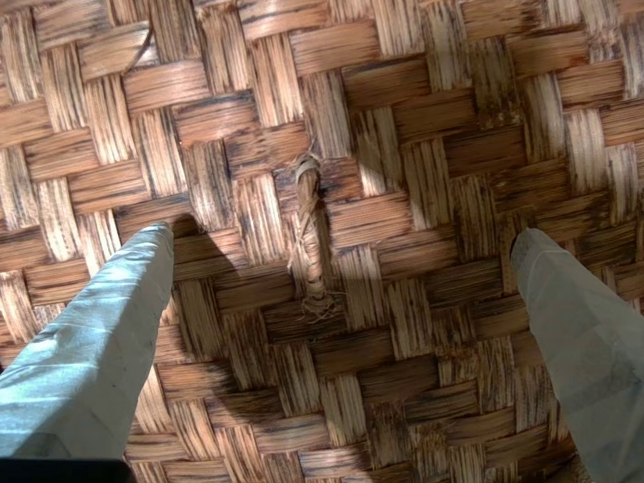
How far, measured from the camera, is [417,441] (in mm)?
161

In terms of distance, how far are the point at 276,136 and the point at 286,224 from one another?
2.8cm

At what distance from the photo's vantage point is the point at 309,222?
0.469 feet

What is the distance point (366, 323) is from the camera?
150mm

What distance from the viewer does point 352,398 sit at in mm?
156

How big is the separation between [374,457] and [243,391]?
0.172 ft

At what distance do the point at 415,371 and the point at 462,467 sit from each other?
43mm

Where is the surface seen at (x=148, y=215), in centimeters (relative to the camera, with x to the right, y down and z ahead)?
(-5.7, -0.8, 14.5)

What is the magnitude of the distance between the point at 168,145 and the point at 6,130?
5.4cm

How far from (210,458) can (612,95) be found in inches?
7.22

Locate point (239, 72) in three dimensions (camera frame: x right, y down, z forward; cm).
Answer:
(-2.5, -5.2, 13.7)

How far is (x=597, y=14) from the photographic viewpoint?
0.458 feet

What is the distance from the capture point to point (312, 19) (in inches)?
5.32

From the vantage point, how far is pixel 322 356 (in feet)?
0.500

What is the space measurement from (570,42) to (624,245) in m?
0.069

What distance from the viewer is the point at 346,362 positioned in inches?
6.02

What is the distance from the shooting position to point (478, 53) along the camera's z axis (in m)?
0.138

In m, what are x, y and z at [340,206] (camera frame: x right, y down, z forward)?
(0.006, -0.011, 0.143)
